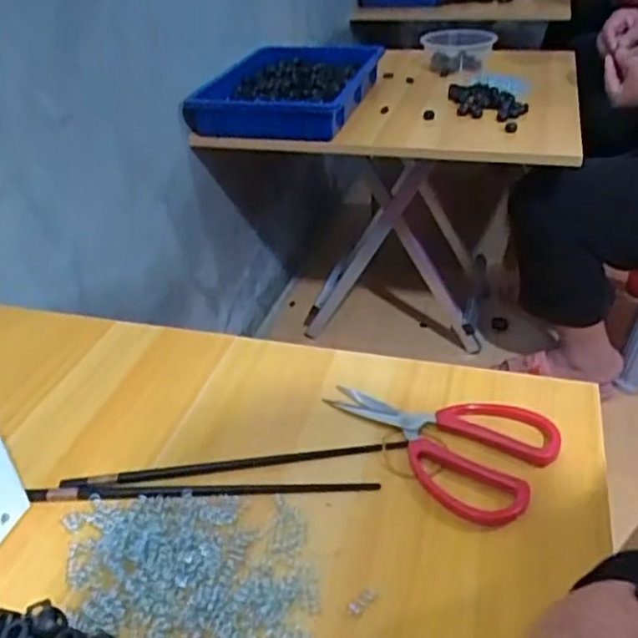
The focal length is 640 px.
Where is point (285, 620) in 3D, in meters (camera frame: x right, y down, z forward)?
(-0.018, 0.163, 0.349)

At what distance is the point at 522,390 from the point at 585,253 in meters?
0.75

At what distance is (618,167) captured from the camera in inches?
39.71

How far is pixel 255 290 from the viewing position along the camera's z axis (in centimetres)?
143.9

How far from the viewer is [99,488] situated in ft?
1.41

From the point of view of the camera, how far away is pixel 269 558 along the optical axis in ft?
1.25

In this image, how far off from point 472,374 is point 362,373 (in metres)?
0.09

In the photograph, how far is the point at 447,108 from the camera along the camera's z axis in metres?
1.10

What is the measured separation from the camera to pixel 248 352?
0.55 m

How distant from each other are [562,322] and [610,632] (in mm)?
1251

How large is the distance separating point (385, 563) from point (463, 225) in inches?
44.98

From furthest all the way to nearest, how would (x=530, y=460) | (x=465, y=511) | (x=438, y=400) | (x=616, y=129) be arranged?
1. (x=616, y=129)
2. (x=438, y=400)
3. (x=530, y=460)
4. (x=465, y=511)

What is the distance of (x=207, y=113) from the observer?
1.01m

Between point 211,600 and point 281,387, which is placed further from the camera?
point 281,387

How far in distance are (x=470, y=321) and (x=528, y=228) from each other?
304 mm

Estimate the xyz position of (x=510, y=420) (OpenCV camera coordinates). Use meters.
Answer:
(0.138, 0.073, 0.463)

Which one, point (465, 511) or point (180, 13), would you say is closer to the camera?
point (465, 511)

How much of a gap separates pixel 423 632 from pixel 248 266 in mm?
1095

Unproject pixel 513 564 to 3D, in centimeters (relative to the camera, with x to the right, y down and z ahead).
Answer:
(11.4, 14.4, 37.8)

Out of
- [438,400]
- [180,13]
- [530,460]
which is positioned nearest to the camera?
[530,460]

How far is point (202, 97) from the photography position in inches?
38.95

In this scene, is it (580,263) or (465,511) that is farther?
(580,263)

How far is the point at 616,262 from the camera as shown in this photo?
1.07 m
